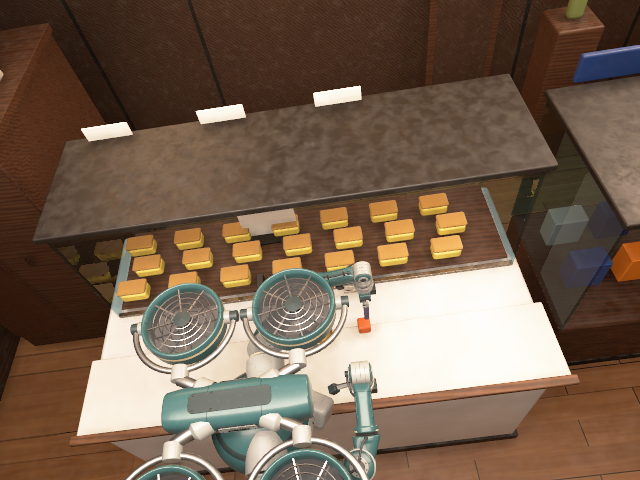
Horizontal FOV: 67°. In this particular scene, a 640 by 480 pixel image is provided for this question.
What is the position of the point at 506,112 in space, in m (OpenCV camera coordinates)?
(0.659, -0.451, 1.694)

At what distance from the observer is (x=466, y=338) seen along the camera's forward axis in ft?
6.045

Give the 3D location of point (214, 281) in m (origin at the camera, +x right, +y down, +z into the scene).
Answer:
(-0.465, 0.183, 2.111)

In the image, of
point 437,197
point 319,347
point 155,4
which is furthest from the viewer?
point 155,4

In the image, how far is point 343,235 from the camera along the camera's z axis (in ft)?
6.808

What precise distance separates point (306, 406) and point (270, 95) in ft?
9.486

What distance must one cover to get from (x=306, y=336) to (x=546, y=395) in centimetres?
187.8

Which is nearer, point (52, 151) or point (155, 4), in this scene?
point (52, 151)

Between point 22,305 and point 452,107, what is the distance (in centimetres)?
249.6

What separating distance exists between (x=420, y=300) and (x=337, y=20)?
83.53 inches

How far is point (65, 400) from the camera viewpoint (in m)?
2.869

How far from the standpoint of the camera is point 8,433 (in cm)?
279.0

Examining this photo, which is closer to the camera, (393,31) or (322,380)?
(322,380)

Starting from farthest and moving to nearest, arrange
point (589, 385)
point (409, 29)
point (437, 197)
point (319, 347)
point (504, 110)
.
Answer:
point (409, 29) > point (589, 385) > point (437, 197) > point (504, 110) > point (319, 347)

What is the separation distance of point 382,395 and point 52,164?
181.2cm

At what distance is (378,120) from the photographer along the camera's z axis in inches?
68.90

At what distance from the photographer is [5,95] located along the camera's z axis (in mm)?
2018

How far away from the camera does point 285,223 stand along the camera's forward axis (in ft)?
7.066

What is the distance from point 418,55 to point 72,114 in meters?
2.319

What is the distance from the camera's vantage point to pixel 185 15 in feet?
10.112

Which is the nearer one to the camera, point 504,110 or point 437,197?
point 504,110

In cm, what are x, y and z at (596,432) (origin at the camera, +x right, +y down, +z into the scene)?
(139.9, 97.4, 242.4)

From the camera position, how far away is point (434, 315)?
193.1cm
